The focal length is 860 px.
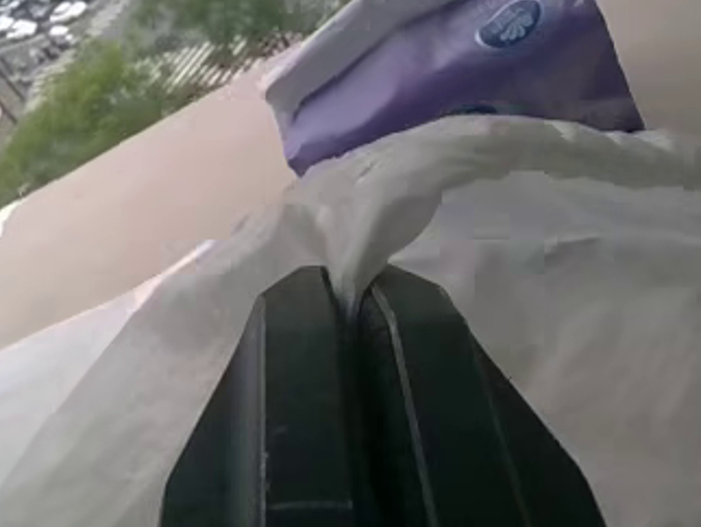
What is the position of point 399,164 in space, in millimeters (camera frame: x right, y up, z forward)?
(6, 12, 104)

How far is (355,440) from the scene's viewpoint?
0.07 metres

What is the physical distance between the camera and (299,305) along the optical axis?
8.4 cm

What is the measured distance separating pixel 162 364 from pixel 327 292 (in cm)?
4.9

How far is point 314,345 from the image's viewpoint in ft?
0.25

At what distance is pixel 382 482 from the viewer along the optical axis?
2.73 inches

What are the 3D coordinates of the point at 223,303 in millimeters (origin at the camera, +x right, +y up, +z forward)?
(-19, -6, 125)

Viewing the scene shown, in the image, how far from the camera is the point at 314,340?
0.254 feet

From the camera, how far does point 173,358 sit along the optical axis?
0.418 ft

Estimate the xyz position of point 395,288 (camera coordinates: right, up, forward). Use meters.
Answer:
(0.004, -0.003, 0.087)

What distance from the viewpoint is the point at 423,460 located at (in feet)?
0.22

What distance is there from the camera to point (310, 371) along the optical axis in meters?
0.07

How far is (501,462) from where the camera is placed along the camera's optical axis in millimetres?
67
